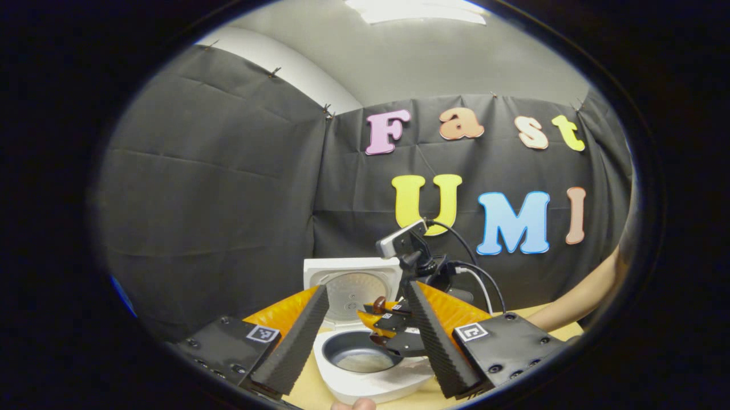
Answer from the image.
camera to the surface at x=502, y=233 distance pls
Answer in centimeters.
It's about 64.0 centimetres away.
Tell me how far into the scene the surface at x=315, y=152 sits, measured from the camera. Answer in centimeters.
113.4 centimetres or so.
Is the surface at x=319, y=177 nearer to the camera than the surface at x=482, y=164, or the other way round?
the surface at x=482, y=164
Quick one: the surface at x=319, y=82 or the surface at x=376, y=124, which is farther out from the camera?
the surface at x=319, y=82
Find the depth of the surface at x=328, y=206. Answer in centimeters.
Somewhere near 106.4 centimetres.
